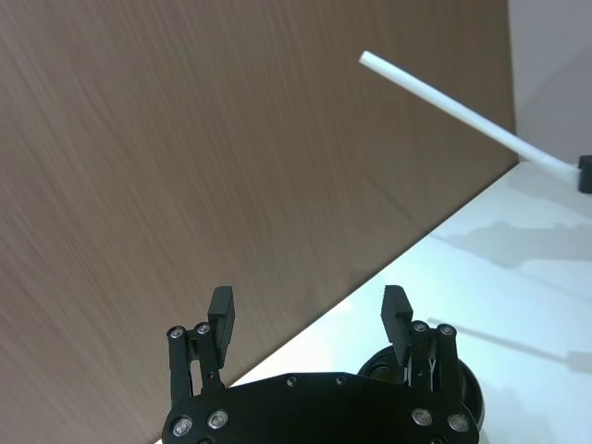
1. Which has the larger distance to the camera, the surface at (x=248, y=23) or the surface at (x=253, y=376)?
the surface at (x=253, y=376)
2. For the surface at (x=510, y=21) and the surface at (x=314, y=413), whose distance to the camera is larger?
the surface at (x=510, y=21)
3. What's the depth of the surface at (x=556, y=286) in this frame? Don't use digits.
forty-two centimetres
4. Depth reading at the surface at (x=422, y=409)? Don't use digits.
twelve centimetres
